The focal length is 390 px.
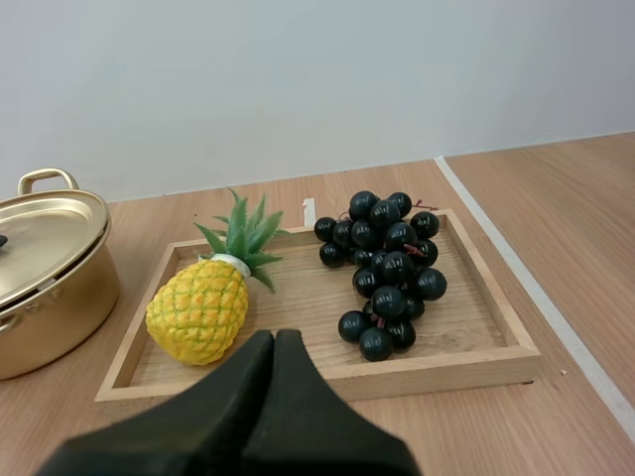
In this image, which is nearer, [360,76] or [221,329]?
[221,329]

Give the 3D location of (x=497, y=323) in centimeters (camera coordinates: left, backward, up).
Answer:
(-11.6, -25.1, -5.4)

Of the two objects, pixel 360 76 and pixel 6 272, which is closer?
pixel 6 272

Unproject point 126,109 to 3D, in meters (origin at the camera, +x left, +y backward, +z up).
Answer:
(0.216, -0.426, 0.148)

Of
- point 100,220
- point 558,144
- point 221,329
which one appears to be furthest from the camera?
point 558,144

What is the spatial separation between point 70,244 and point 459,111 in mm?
418

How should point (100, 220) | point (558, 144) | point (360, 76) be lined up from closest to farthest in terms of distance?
point (100, 220)
point (360, 76)
point (558, 144)

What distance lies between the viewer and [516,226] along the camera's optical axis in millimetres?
350

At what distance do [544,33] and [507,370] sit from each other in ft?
1.226

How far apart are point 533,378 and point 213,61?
1.320 ft

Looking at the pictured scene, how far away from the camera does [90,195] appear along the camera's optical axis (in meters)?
0.336

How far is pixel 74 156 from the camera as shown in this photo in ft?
1.491

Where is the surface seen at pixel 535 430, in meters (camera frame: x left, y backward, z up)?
(-0.116, -0.204, -0.102)

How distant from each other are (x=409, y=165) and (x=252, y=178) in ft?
0.642

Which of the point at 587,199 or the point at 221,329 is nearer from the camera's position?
the point at 221,329

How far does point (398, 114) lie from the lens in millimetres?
448

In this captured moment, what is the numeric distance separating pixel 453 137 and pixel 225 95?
0.273 metres

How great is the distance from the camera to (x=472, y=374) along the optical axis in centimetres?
22.2

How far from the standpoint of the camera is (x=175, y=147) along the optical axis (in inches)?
17.93

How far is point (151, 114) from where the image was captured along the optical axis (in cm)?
43.2

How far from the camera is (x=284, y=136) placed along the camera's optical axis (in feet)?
1.493

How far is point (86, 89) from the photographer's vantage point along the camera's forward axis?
41.2 cm

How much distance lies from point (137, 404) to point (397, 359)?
16.1cm
